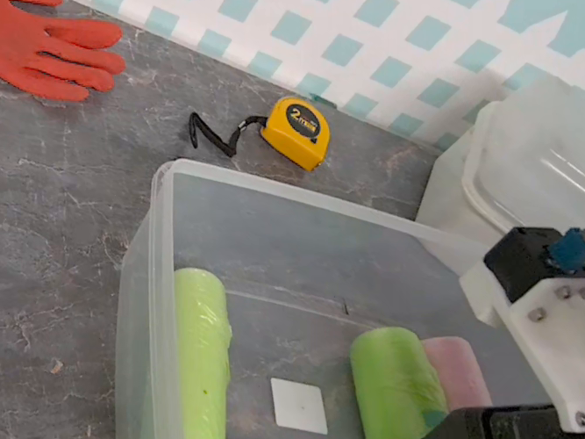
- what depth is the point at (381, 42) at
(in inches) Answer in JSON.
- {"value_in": 26.0}
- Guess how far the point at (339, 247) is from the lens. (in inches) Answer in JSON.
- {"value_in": 17.7}
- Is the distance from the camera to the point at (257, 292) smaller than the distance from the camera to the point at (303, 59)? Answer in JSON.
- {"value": true}
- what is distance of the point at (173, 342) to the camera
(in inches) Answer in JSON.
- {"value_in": 11.1}
